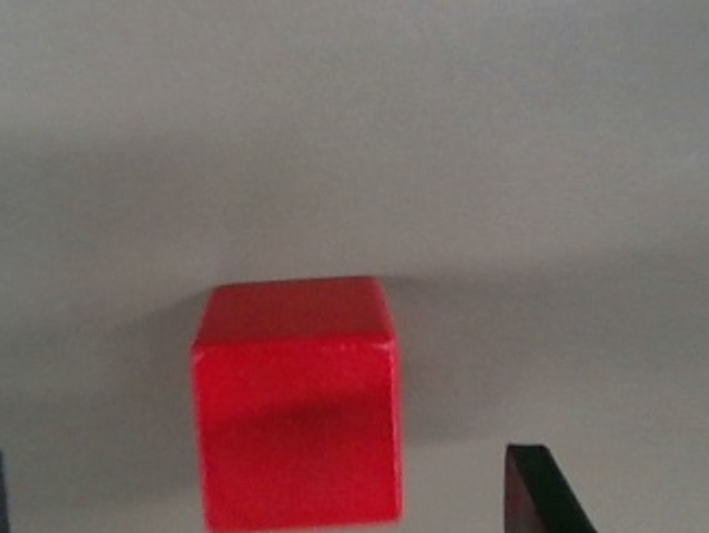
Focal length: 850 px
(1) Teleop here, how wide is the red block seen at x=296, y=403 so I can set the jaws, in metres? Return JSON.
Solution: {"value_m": 0.048}
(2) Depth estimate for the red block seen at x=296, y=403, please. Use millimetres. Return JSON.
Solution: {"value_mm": 198}
